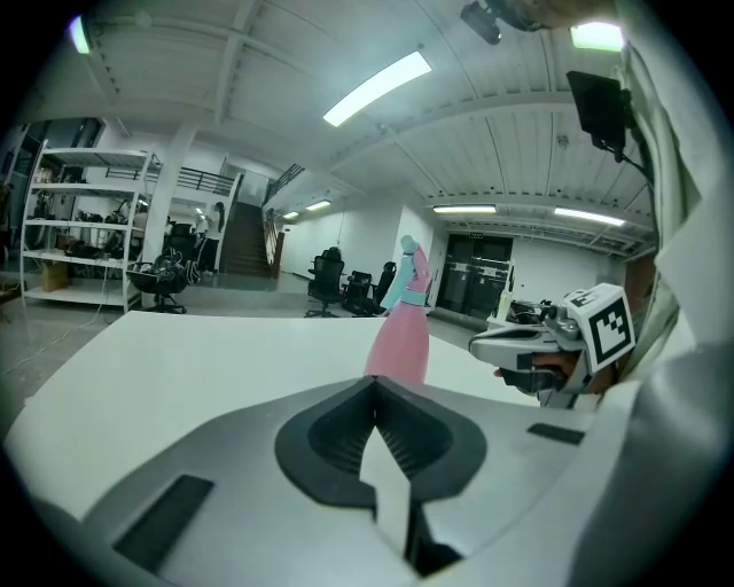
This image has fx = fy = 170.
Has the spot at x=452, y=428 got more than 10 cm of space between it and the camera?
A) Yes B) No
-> B
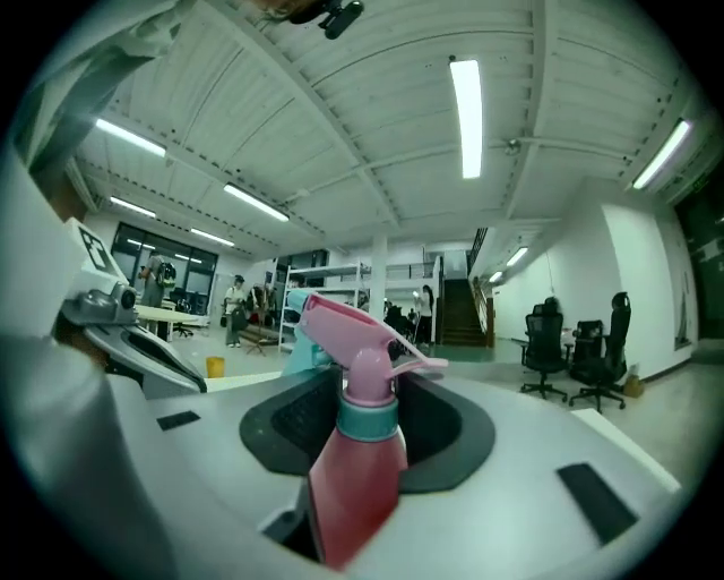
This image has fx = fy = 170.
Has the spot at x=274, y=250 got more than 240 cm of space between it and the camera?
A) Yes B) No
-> A
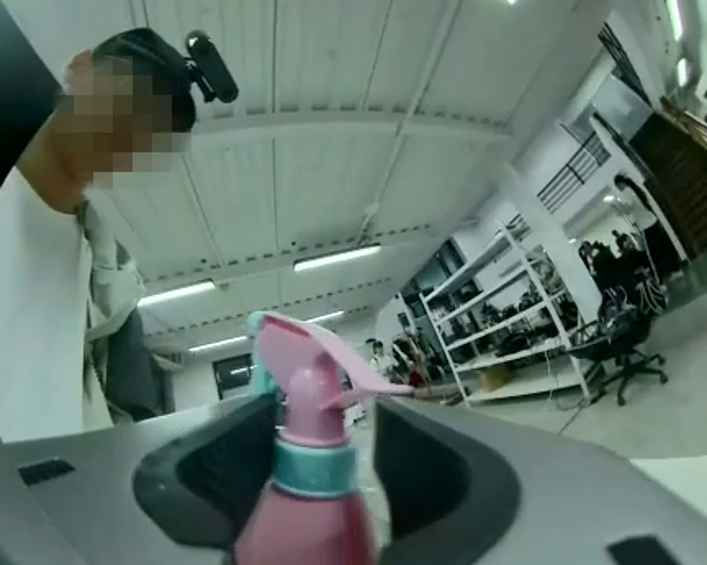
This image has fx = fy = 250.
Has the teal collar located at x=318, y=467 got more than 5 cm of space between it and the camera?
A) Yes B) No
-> A
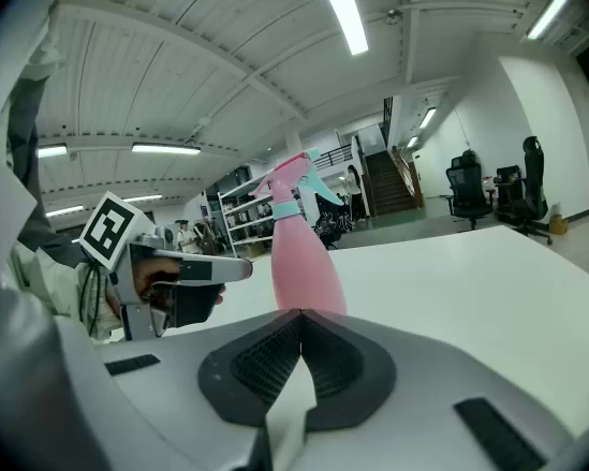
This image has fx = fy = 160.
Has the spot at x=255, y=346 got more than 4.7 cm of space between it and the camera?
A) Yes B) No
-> A
